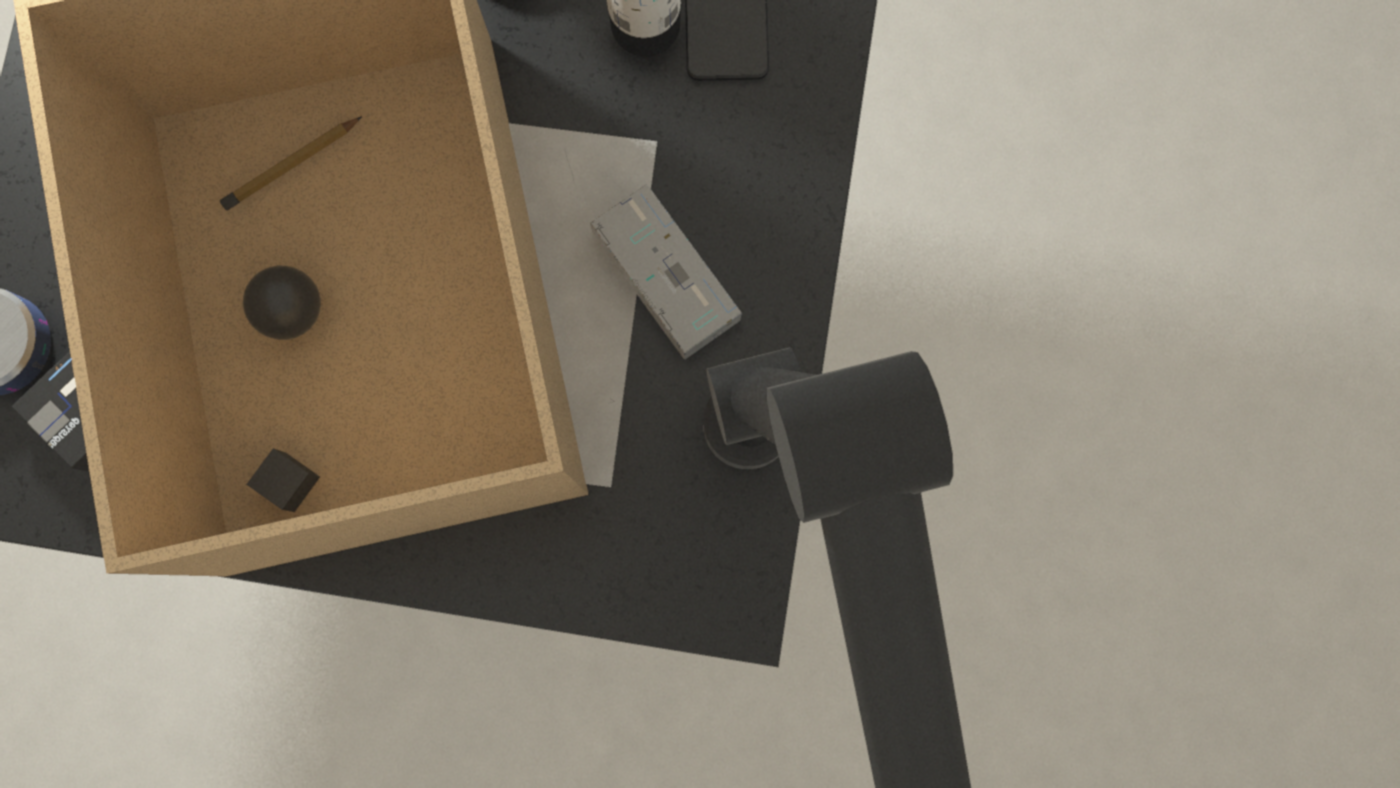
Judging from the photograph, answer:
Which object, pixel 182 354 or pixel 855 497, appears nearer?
pixel 855 497

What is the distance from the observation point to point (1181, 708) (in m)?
1.82

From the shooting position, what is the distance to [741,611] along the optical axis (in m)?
1.07

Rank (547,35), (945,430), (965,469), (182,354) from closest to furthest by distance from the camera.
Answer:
(945,430), (182,354), (547,35), (965,469)

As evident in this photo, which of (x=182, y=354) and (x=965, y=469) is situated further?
(x=965, y=469)

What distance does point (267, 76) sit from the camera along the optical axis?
1096 mm

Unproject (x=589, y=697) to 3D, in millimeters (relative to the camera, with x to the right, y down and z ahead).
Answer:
(-151, 414, 1815)

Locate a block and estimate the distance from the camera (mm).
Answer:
(283, 480), 1048 mm

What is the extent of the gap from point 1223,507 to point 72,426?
1.47 metres

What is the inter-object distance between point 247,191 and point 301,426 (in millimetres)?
202

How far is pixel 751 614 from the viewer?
1073 mm

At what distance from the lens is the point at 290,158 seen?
111.1 cm

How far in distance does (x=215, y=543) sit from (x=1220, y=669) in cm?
143.9

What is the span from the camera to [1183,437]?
6.146 feet

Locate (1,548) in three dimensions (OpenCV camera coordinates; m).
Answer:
(-0.963, 0.213, 1.837)

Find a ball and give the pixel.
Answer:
[281,302]

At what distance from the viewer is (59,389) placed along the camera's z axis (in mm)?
1064

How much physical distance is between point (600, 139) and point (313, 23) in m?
0.25

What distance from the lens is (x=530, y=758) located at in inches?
70.96
